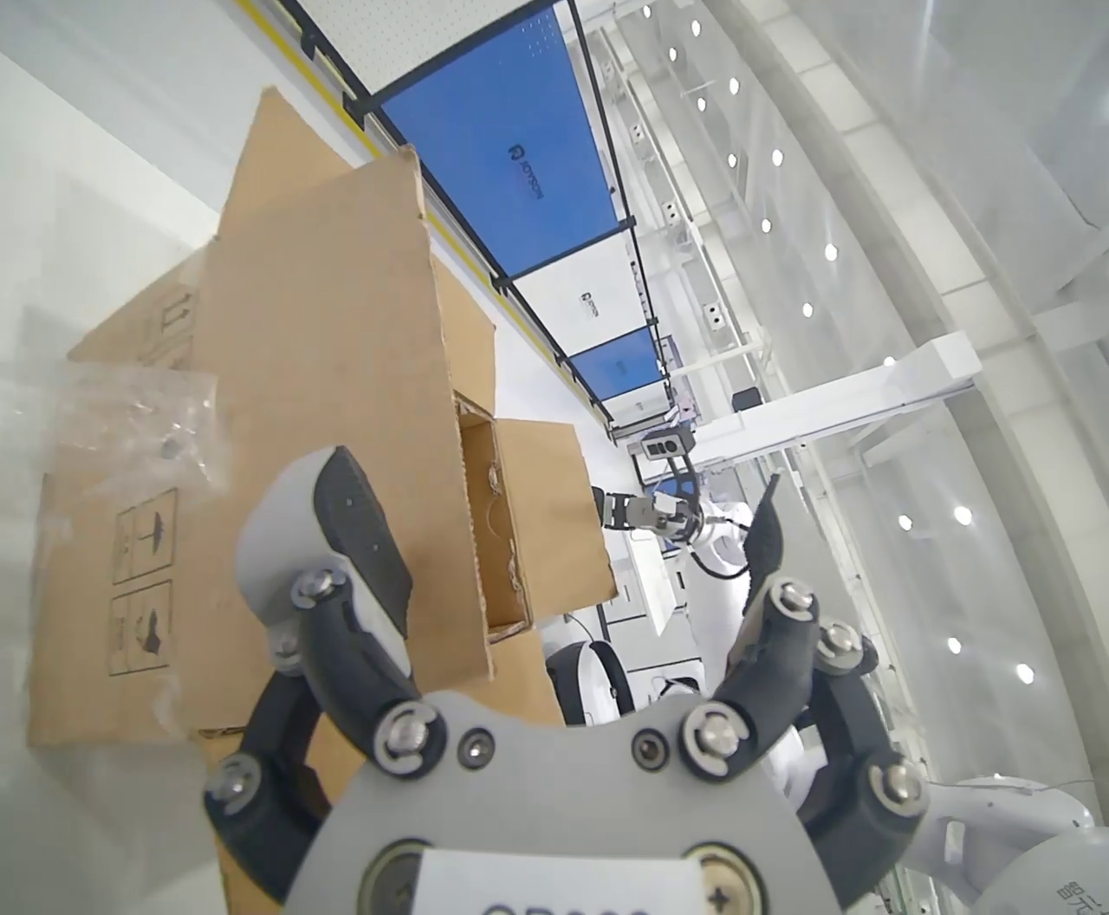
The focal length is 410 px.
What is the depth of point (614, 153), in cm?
237.9
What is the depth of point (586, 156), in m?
2.350
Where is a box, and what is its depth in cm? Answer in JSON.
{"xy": [325, 319], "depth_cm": 18.1}
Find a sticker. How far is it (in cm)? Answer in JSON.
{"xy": [140, 620], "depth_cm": 15.9}
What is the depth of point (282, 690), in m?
0.082
